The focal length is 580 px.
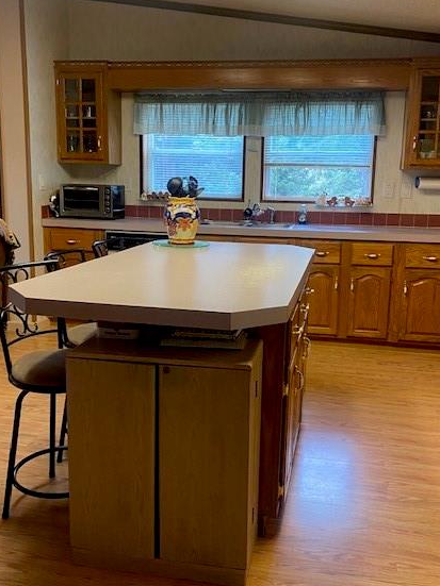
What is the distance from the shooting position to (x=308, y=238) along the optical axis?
4.53 m

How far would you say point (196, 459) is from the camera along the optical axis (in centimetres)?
178

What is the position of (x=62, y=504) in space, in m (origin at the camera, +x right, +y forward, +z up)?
(-0.63, 2.35, -0.85)

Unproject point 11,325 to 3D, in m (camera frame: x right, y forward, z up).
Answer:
(-1.77, 4.97, -0.28)

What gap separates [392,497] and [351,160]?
3.29 meters

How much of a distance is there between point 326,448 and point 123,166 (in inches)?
138

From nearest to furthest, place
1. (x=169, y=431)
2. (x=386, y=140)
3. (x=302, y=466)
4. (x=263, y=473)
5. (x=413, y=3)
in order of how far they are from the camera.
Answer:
(x=169, y=431), (x=263, y=473), (x=302, y=466), (x=413, y=3), (x=386, y=140)

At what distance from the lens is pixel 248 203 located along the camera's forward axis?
5233 mm

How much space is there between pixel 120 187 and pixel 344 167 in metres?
1.97

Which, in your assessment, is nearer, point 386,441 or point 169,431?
point 169,431

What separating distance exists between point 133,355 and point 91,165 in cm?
400

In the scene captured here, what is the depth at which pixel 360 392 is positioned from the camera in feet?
11.9

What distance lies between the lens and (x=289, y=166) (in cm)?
513

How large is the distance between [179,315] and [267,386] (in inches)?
22.6

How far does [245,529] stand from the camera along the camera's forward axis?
1789 mm

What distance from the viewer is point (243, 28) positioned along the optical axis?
4981 mm

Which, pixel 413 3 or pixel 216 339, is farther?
pixel 413 3

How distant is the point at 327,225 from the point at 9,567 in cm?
375

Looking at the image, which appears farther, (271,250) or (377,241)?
(377,241)

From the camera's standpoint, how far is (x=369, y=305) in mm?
4541

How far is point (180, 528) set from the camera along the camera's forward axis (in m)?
1.83

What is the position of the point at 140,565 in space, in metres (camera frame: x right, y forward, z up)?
(-0.26, 1.90, -0.89)

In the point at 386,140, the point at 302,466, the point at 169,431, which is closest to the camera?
the point at 169,431
